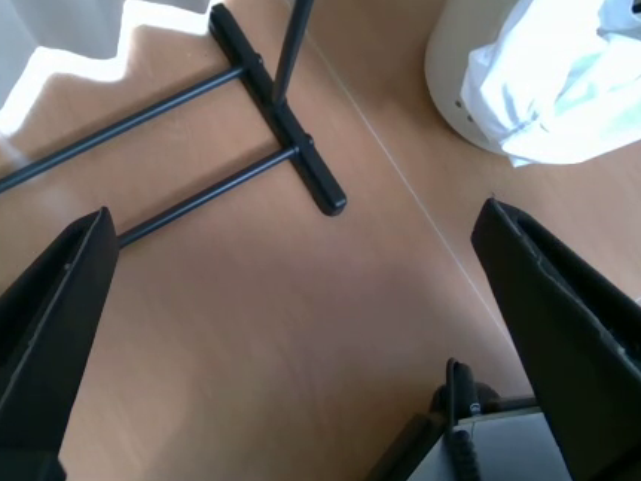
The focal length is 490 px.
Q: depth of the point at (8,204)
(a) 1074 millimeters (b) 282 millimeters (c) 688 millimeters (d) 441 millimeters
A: (c) 688 millimeters
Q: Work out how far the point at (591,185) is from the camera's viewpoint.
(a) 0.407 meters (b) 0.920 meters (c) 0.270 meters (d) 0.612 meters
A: (b) 0.920 meters
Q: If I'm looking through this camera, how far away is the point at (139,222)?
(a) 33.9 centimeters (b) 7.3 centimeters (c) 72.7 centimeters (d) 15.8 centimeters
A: (c) 72.7 centimeters
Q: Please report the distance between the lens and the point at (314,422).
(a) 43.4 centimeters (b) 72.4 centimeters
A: (b) 72.4 centimeters
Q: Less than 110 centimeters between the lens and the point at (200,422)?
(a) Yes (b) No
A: (a) Yes
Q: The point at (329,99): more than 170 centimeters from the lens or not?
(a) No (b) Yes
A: (a) No
